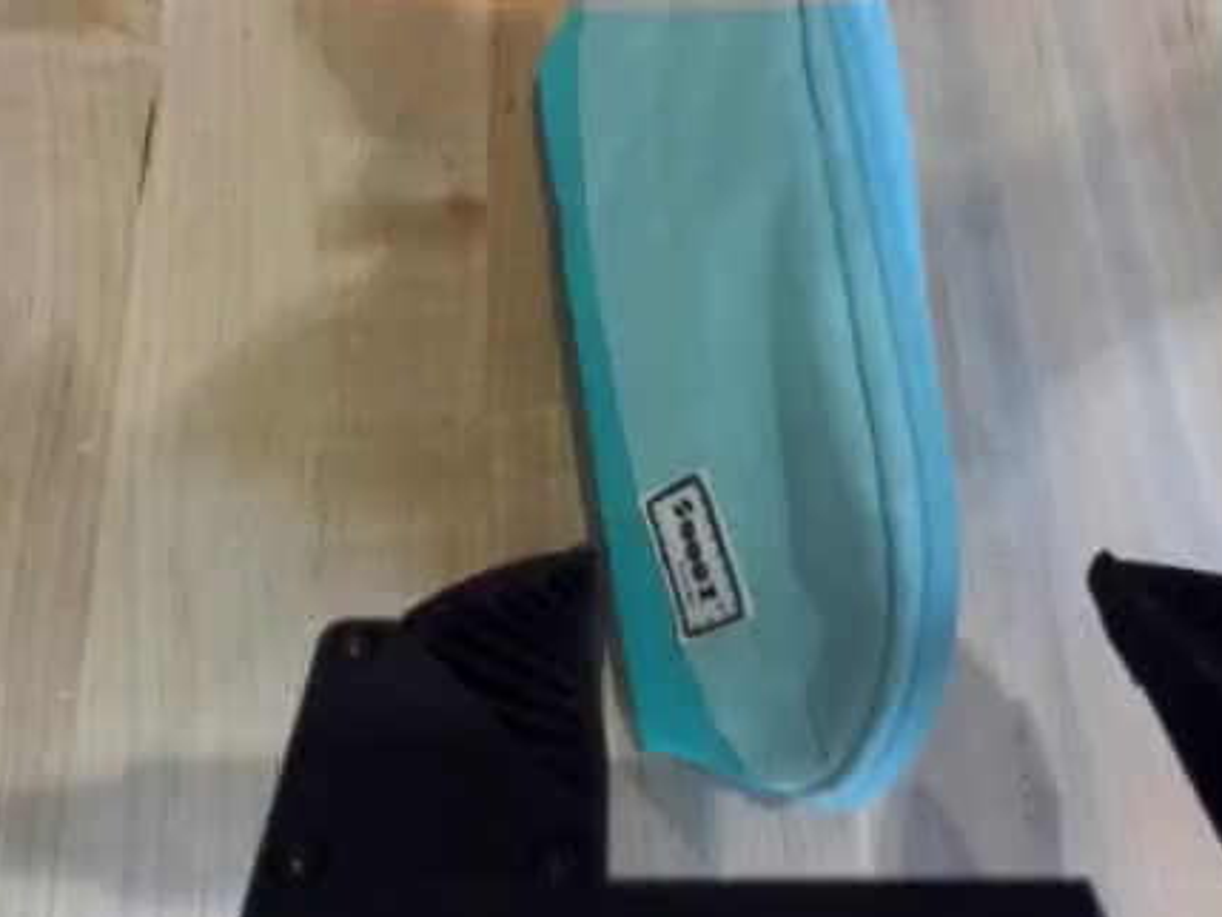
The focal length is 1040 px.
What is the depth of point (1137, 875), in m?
0.268
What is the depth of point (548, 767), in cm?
11.5
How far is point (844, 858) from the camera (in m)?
0.255
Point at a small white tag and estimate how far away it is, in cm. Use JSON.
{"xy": [702, 579], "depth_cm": 22.7}
